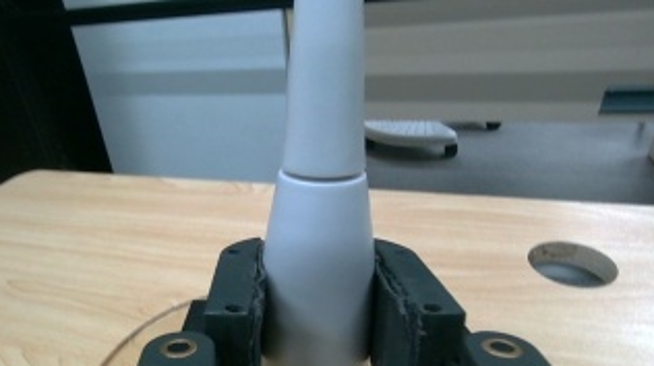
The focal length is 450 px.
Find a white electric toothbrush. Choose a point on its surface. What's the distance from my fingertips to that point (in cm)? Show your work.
Where the fingertips would meet: pixel (311, 274), depth ≈ 11.2 cm
White electric toothbrush: pixel (317, 255), depth ≈ 8.5 cm
Ahead = object depth - fingertip depth = 8.5 - 11.2 = -2.7 cm
Right of the fingertips ≈ -0.1 cm
Down from the fingertips ≈ -0.5 cm
Straight-line distance = √(ahead² + right² + down²) = √((-2.7)² + (-0.1)² + (-0.5)²) = 2.7 cm
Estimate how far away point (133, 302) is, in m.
0.305
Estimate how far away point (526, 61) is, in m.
1.084
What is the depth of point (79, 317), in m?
0.299
